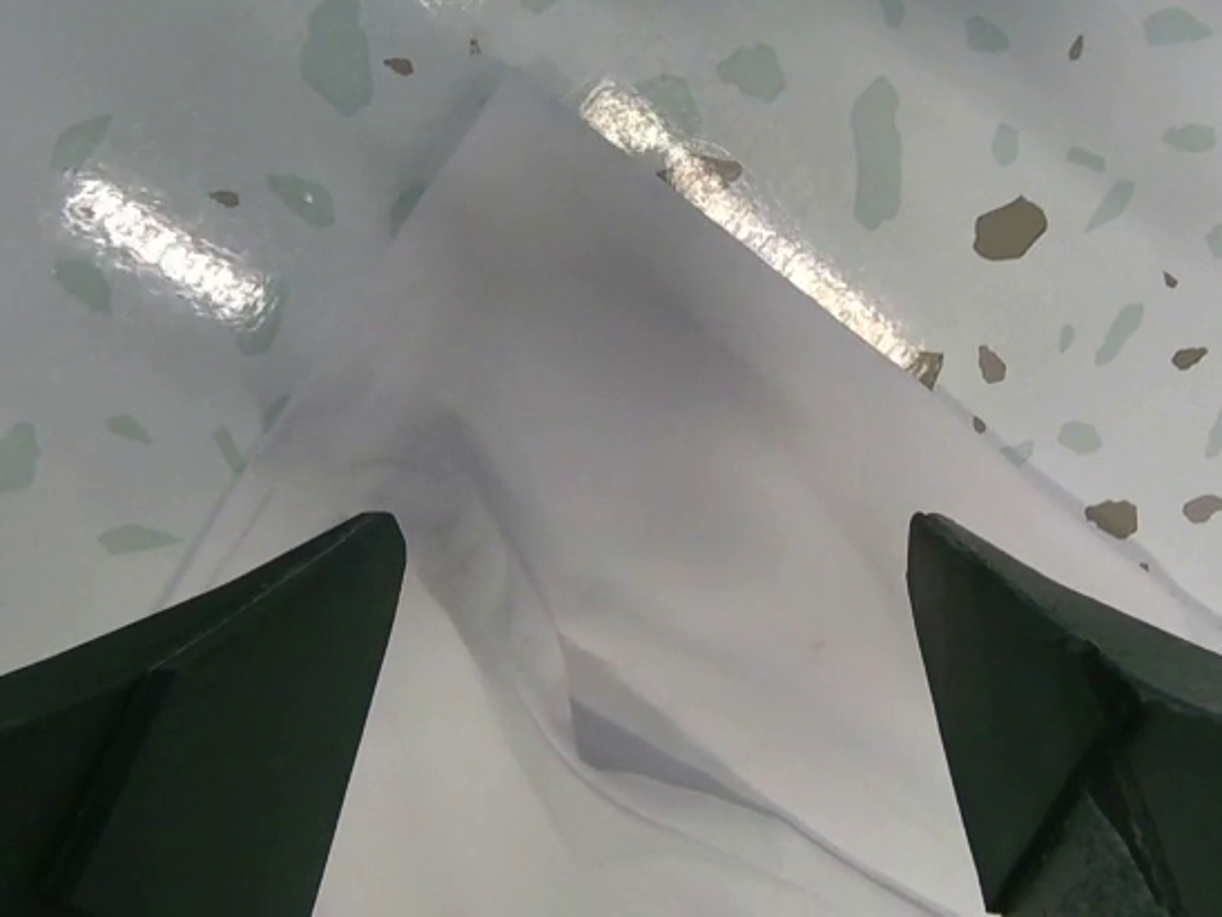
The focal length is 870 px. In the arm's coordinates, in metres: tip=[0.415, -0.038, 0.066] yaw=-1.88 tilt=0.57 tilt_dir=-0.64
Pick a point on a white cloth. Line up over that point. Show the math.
White cloth: pixel (652, 476)
Going straight down, the gripper lands at: (611, 427)
Gap right in the image ≈ 0.009 m
Gap up in the image ≈ -0.013 m
Image right, in the arm's axes = (cos(yaw), sin(yaw)) = (cos(-1.88), sin(-1.88)) = (-0.304, -0.953)
Image up, in the arm's axes = (-sin(yaw), cos(yaw)) = (0.953, -0.304)
Move = gap right × image right + gap up × image up = 0.009 × (-0.304, -0.953) + (-0.013) × (0.953, -0.304) = (-0.015, -0.005) m
Goal = tip + move = (0.415, -0.038) + (-0.015, -0.005) = (0.400, -0.043) m
Distance to move = √((-0.015)² + (-0.005)²) = 0.016 m
Lined up already (within 0.02 m)? 0.016 < 0.02, so yes
